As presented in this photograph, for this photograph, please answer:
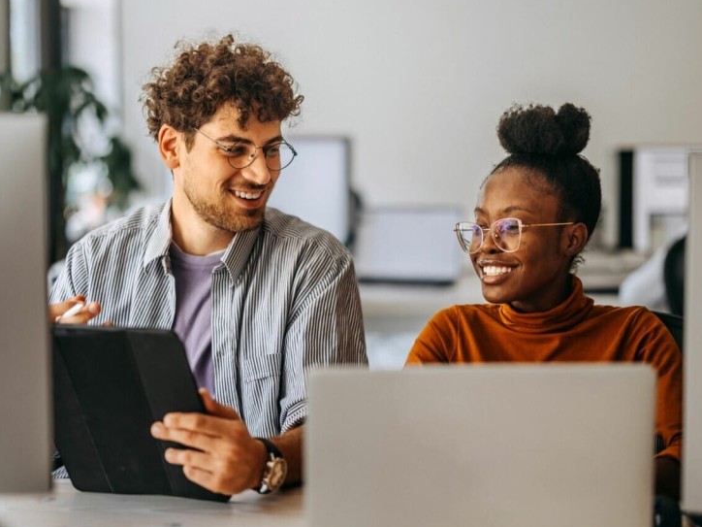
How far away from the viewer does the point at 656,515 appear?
3.70ft

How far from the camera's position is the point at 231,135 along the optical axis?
5.75ft

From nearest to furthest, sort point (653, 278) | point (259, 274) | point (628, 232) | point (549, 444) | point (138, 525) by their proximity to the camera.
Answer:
point (549, 444), point (138, 525), point (259, 274), point (653, 278), point (628, 232)

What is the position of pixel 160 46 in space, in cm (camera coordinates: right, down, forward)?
(-100, -114, 510)

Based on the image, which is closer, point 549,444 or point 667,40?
point 549,444

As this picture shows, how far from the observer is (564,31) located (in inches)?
196

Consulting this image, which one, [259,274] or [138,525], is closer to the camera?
[138,525]

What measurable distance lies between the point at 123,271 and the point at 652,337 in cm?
95

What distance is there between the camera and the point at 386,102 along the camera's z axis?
5.07 meters

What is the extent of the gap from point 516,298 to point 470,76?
3636 mm

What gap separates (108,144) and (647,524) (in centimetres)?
406

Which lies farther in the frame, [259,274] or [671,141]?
[671,141]

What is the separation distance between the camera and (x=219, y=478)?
1244 mm

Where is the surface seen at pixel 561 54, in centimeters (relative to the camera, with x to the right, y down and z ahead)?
(110, -108, 497)

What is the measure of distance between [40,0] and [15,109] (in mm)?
836

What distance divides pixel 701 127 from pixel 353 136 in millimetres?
1814

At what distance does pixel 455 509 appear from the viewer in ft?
3.13

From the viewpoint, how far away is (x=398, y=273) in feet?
13.0

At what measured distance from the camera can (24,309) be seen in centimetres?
99

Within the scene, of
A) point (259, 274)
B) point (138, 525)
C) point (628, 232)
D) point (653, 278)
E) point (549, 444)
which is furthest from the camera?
point (628, 232)

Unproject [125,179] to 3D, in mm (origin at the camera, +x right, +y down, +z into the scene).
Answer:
(-1082, -405, 4672)

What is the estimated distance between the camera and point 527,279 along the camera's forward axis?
153 centimetres

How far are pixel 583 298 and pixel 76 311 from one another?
79cm
